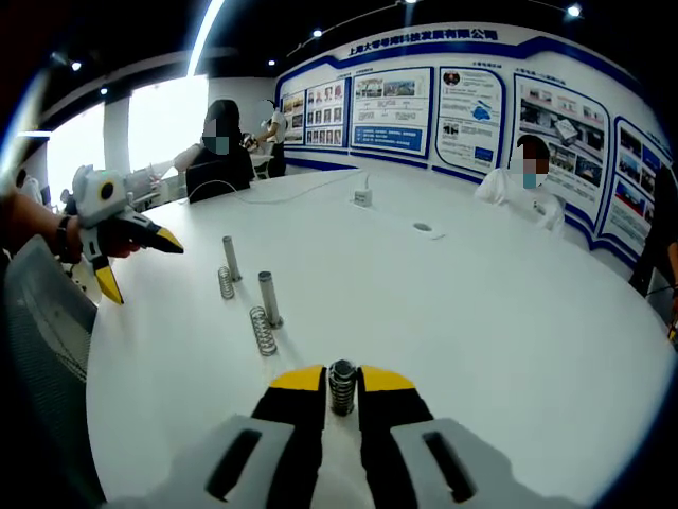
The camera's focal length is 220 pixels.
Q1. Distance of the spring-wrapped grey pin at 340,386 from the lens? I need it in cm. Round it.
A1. approximately 11 cm

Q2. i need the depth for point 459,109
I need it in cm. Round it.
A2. approximately 151 cm

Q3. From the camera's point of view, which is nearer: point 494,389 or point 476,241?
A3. point 494,389

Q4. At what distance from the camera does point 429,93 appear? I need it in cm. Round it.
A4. approximately 165 cm

